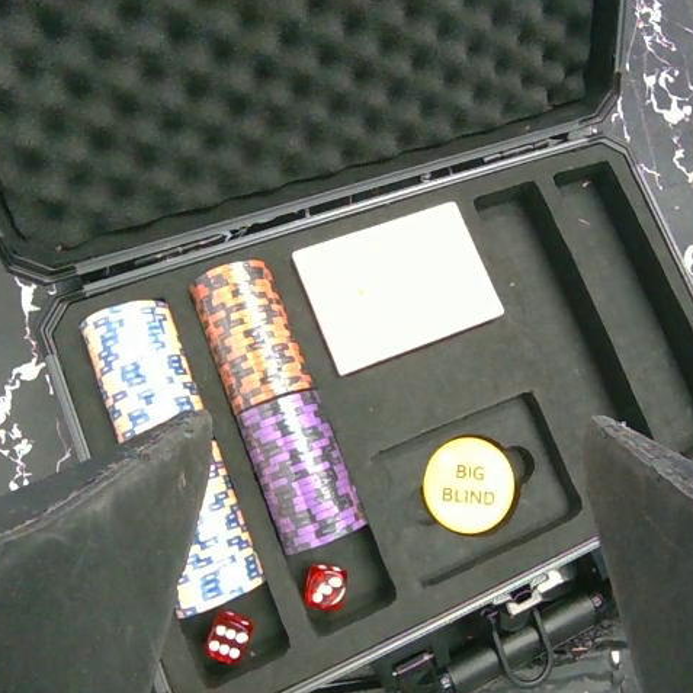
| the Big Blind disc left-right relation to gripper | Right. |
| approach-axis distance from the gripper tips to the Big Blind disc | 72 millimeters. |
